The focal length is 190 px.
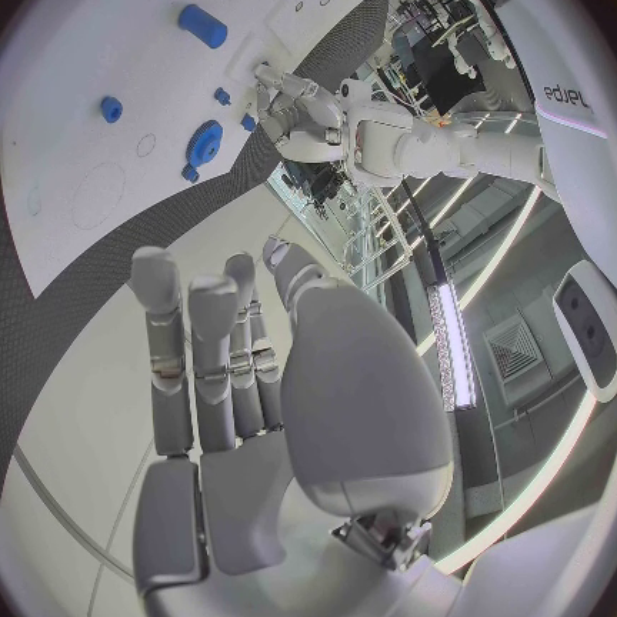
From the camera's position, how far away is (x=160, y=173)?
18.0cm

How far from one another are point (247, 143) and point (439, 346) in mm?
740

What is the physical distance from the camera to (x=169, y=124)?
0.137 m

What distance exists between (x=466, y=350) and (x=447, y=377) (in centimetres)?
9.6

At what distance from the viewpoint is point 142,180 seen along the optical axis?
15.6 centimetres

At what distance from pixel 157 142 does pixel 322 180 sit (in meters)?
2.183

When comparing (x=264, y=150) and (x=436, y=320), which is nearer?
(x=264, y=150)

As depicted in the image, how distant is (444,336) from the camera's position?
0.577m

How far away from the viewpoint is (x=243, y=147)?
35.2 centimetres

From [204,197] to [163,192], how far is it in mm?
173

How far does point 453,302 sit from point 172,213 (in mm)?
835

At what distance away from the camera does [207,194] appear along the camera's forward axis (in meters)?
0.376

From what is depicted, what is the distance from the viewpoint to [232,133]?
0.879 ft

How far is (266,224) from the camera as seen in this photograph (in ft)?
4.519

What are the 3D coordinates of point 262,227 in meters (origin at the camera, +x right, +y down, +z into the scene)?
(-0.337, -0.476, 1.344)

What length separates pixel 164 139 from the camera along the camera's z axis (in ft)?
0.481

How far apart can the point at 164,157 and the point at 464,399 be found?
0.819 m

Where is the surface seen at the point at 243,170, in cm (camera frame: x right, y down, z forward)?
(-17.5, -30.5, 46.2)

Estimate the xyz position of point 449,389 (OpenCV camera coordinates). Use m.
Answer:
(0.461, 0.206, 0.514)

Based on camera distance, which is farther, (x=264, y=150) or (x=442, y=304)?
(x=442, y=304)
